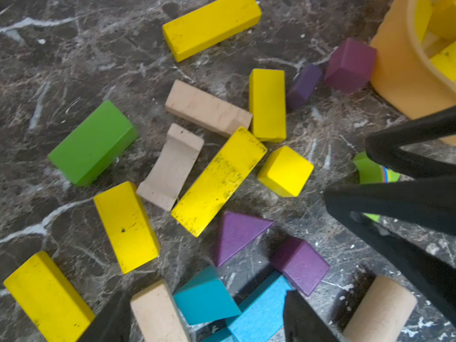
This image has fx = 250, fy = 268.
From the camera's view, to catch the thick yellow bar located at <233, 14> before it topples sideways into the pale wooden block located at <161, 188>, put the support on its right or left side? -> Left.
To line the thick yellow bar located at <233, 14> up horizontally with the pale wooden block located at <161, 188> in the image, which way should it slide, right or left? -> Left.
